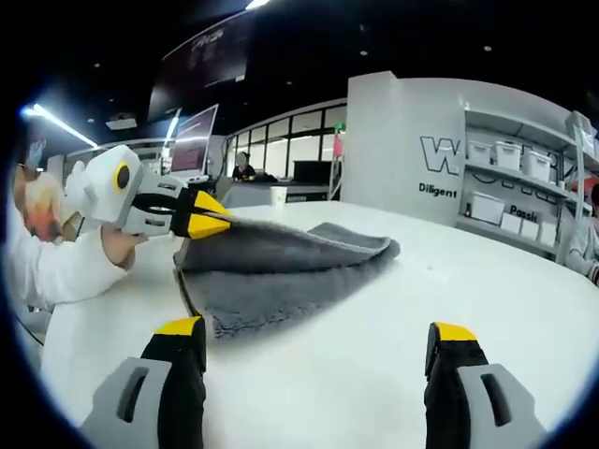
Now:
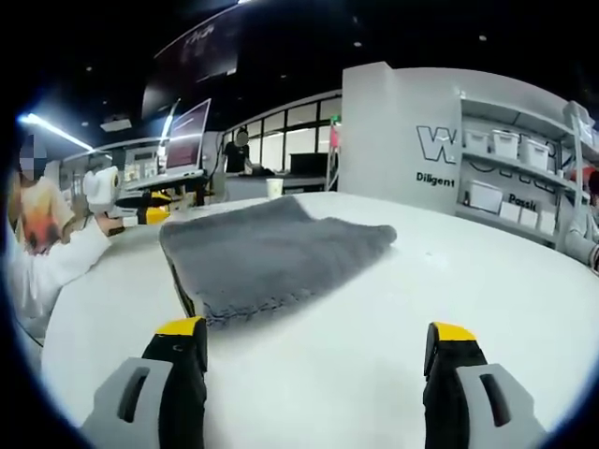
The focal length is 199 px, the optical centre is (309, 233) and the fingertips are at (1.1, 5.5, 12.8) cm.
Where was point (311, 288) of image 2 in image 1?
[316, 301]
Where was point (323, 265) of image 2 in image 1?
[328, 277]
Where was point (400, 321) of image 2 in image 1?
[401, 333]
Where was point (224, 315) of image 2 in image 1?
[232, 328]
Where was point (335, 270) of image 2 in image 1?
[339, 283]
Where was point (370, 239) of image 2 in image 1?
[373, 252]
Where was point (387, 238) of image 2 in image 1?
[390, 251]
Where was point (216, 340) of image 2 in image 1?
[223, 350]
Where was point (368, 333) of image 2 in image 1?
[370, 345]
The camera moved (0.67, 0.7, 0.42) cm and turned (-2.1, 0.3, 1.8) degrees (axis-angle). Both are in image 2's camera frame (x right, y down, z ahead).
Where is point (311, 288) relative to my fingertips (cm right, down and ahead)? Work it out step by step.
Same point in image 1: (316, 301)
Lens distortion: small
Without the rotation = (316, 301) rotated by (2.1, -0.3, -1.8) degrees = (317, 293)
Disparity in x = 317 - 311 = 6 px, too small to triangulate
Depth by eye ≈ 21.1 cm
Right of the camera ≈ 0.2 cm
Down from the camera ≈ 6.0 cm
Offset = (right, down, depth) - fingertips = (0.2, 6.0, 21.1) - (1.1, 5.5, 12.8) = (-0.9, 0.5, 8.3) cm
Between the fingers? no
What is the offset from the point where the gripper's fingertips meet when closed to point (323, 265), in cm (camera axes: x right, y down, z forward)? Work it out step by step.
Same point in image 1: (328, 277)
Lens distortion: small
Without the rotation = (328, 277) rotated by (2.1, -0.3, -1.8) degrees = (328, 269)
Disparity in x = 328 - 323 = 5 px, too small to triangulate
Depth by eye ≈ 25.2 cm
Right of the camera = (x - centre x) × depth / focal length = (323 - 309) × 25.2 / 199 = 1.8 cm
Down from the camera = (y - centre y) × depth / focal length = (265 - 233) × 25.2 / 199 = 4.1 cm
Offset = (right, down, depth) - fingertips = (1.8, 4.1, 25.2) - (1.1, 5.5, 12.8) = (0.7, -1.4, 12.4) cm
Between the fingers? no
